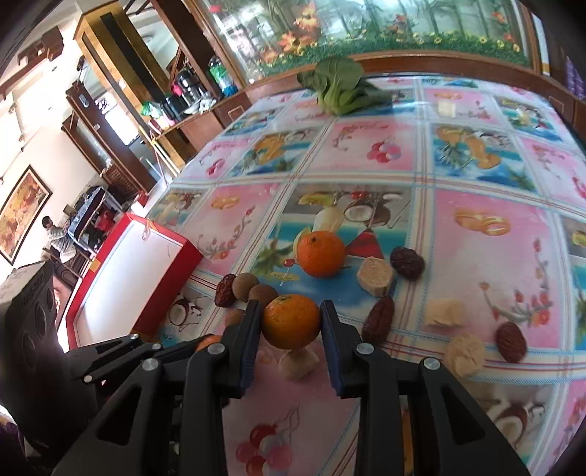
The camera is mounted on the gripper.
[request] Tell me how far into the scene the spot at pixel (408, 345) sits, measured from the camera.
[reply] Roughly 11.2 cm
[request] The spot at pixel (112, 250) or the pale chunk at (298, 363): which one is farther away from the camera?
[reply] The spot at pixel (112, 250)
[request] Can you tell how much farther the camera is from the spot at pixel (335, 190) than from the spot at pixel (264, 324)?
[reply] Roughly 10.4 cm
[request] Depth order question: does the spot at pixel (340, 87) come after the spot at pixel (270, 144) going away from the camera?
[reply] No
[request] How far away does the spot at pixel (321, 316) sit from the point where this was shot?
[reply] Roughly 11.2 cm
[request] Estimate, in the real 3D scene, the distance from the spot at pixel (335, 190) to the spot at pixel (112, 250).
[reply] Roughly 41.0 cm
